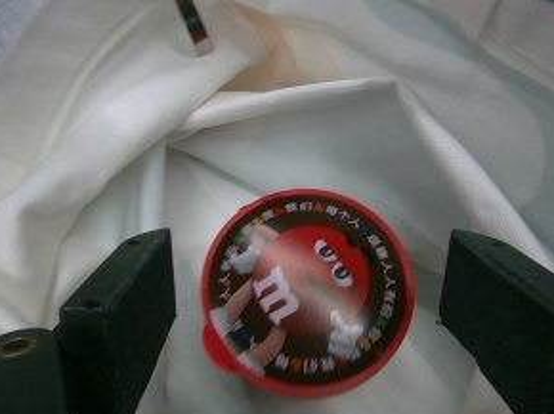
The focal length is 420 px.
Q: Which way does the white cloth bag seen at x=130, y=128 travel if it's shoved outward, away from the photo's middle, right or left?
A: left
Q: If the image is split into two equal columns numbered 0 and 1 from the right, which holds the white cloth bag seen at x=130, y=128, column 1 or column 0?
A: column 1
